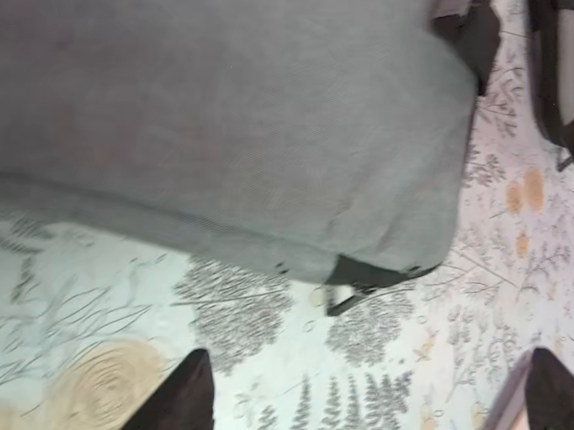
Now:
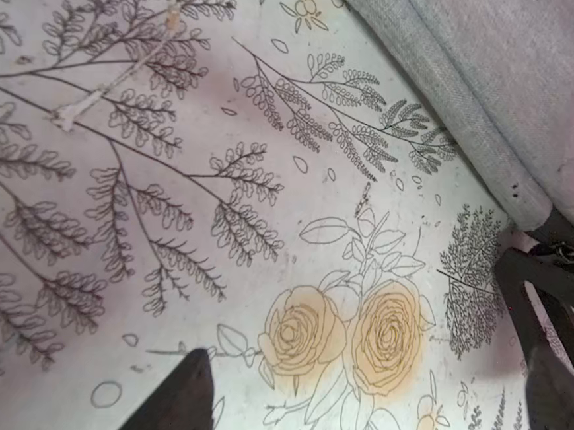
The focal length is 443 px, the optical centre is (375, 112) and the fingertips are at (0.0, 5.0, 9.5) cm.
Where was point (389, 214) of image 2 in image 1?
[74, 277]
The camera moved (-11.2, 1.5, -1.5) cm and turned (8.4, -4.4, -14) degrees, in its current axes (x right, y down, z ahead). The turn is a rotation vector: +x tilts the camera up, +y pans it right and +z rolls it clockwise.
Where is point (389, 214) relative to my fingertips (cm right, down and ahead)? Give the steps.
In image 1: (74, 277)
Lens distortion: small
Corrected for the turn = (74, 277) rotated by (-8.4, 4.4, 14) degrees = (69, 268)
Parallax in x = 69 − 389 = -320 px
Pixels from centre = 69 − 375 = -306 px
Depth = (focal length × move right − pixels from centre × move ahead) / parallax = (443 × (-11.2) − (-306) × (-1.5)) / (-320) = (-4961.6 − 459) / (-320) = -5420.6 / (-320) = 16.9 cm
Right of the camera ≈ 0.5 cm
Down from the camera ≈ 3.6 cm
Offset = (right, down, depth) − fingertips = (0.5, 3.6, 16.9) − (0.0, 5.0, 9.5) = (0.5, -1.4, 7.4) cm
Would the fingertips close on that exact spot? no
